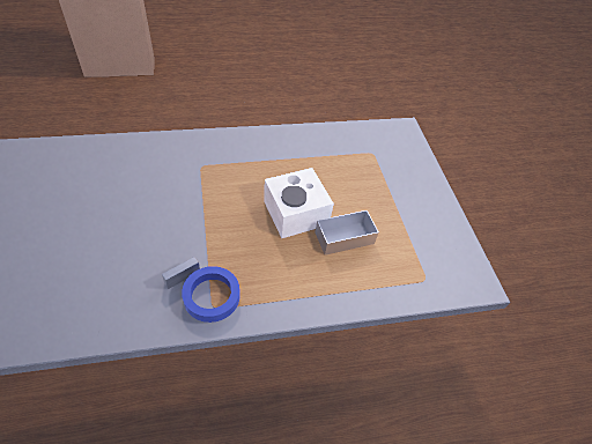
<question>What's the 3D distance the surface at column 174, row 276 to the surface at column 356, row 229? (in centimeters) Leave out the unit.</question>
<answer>40.1</answer>
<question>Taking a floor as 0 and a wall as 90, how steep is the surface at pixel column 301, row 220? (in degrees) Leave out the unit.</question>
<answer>90</answer>
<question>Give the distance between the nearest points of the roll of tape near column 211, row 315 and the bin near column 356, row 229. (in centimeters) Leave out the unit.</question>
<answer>19.4</answer>
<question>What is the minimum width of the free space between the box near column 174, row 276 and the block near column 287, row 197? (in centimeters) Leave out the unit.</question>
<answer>18.4</answer>
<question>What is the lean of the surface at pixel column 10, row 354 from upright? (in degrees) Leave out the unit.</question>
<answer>90</answer>
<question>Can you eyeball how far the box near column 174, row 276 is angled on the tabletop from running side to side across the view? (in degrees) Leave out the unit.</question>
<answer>37</answer>
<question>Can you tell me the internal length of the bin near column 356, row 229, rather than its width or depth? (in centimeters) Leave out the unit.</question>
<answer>11.3</answer>
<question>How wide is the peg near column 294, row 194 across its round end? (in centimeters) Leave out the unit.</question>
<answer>5.4</answer>
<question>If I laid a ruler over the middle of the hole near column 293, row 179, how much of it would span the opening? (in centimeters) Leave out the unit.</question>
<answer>2.9</answer>
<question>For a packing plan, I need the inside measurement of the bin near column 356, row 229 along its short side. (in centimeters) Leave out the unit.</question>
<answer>5.9</answer>
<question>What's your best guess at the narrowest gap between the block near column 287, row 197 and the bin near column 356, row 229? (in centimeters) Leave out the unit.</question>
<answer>0.8</answer>
